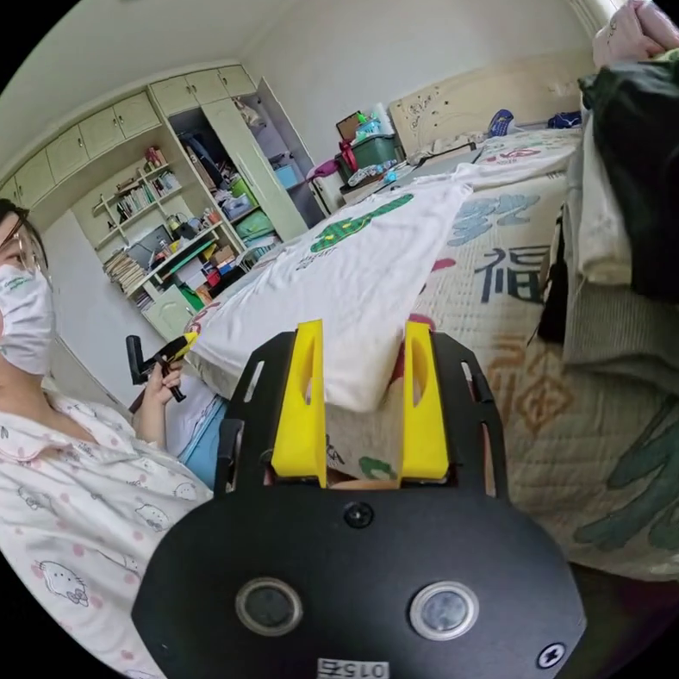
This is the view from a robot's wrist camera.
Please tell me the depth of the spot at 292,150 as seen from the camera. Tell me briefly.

The camera is 287 centimeters from the spot at 292,150.

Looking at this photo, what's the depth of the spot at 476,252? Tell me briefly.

Close to 26 centimeters.

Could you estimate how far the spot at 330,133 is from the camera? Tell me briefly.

The spot at 330,133 sits about 244 centimeters away.

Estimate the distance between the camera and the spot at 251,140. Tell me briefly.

250 centimeters from the camera.

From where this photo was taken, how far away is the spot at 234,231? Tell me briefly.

Around 265 centimeters.

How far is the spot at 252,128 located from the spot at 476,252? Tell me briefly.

It's about 394 centimeters.

